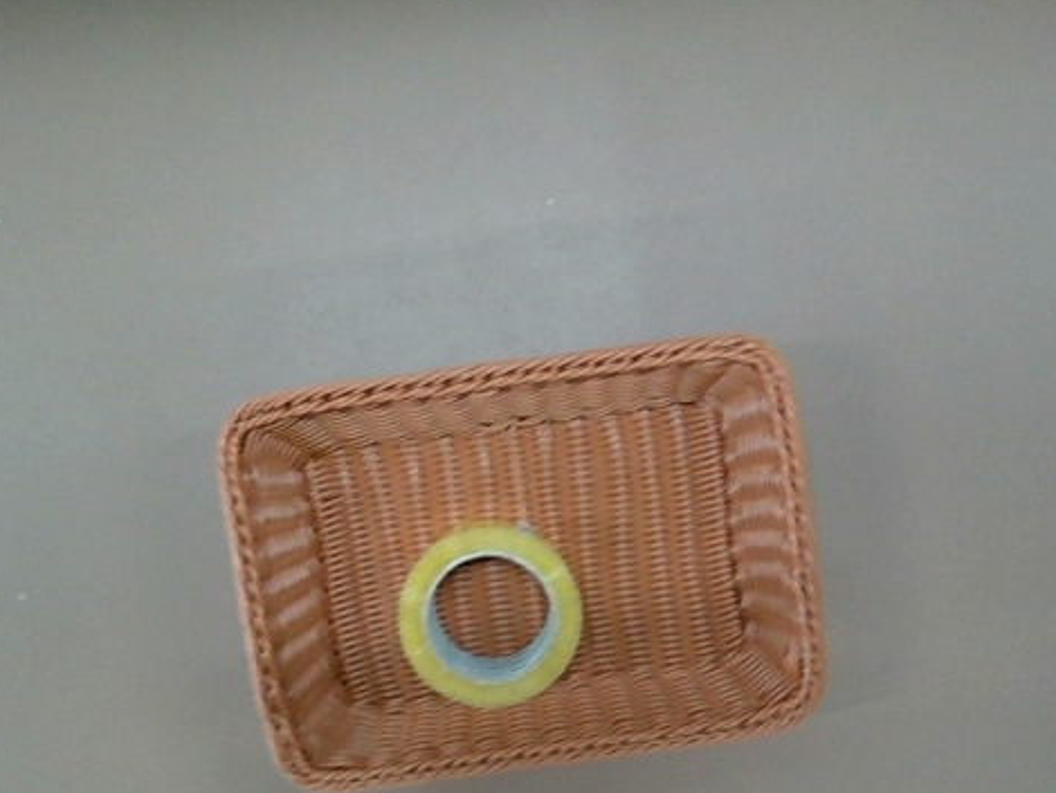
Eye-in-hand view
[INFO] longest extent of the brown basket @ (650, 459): 0.35m.
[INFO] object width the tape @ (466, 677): 0.11m.
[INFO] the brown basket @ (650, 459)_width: 0.24m.
